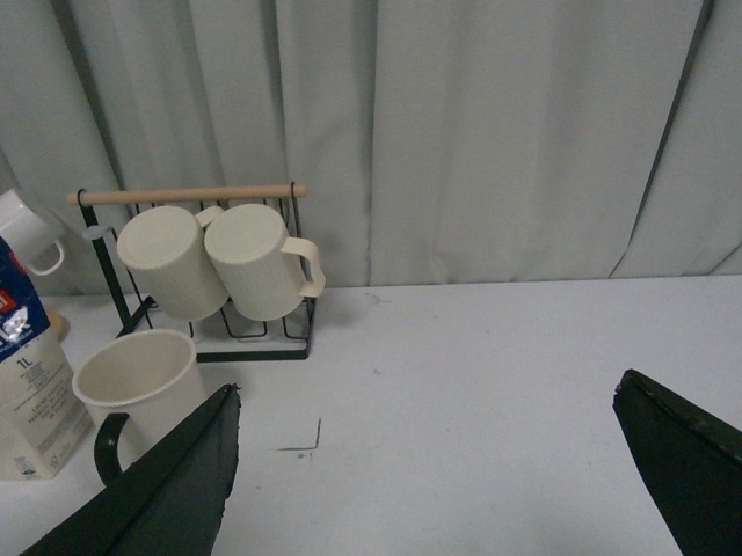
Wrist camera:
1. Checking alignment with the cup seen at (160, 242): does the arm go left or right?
left
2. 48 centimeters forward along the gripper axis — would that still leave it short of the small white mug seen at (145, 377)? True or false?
false
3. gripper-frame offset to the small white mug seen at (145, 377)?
left by 21.6 centimeters, then down by 21.5 centimeters, then forward by 24.5 centimeters
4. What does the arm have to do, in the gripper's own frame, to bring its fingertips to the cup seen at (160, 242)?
left by 19.9 centimeters, then down by 10.5 centimeters, then forward by 30.0 centimeters
